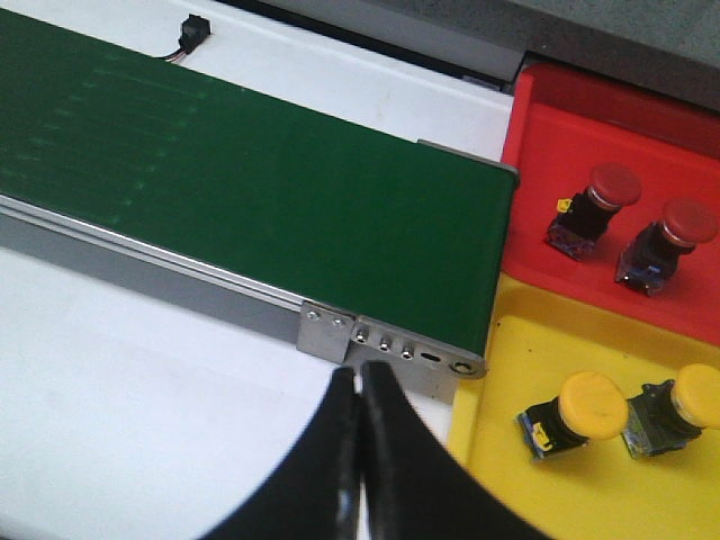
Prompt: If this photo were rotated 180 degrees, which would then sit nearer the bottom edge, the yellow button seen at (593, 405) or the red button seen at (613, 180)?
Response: the red button

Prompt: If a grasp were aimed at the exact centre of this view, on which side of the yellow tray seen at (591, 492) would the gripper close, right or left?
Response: left

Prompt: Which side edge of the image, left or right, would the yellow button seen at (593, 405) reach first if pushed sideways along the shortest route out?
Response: right

